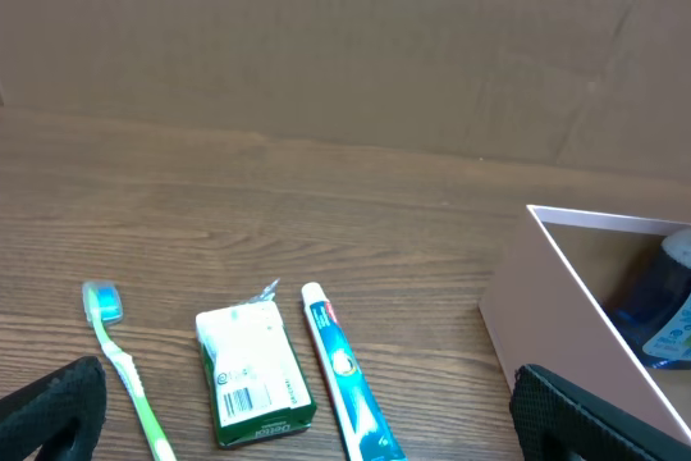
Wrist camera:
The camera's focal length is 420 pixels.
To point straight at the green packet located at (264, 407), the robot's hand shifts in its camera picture down.
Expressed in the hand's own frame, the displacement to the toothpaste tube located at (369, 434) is three centimetres right, fourteen centimetres down and nine centimetres forward.
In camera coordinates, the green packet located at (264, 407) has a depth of twenty-three centimetres.
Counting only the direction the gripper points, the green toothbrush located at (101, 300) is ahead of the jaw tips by eighteen centimetres.
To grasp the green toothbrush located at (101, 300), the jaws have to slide left.
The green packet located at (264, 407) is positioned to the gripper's left.
